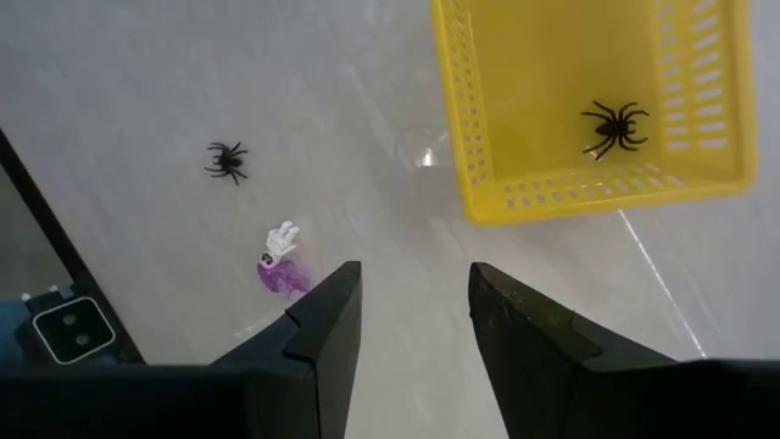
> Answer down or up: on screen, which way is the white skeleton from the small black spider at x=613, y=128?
Down.
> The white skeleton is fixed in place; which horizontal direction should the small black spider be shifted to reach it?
Left.
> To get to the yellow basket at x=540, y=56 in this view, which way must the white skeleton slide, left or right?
Right.
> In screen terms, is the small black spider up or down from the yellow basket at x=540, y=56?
Down.
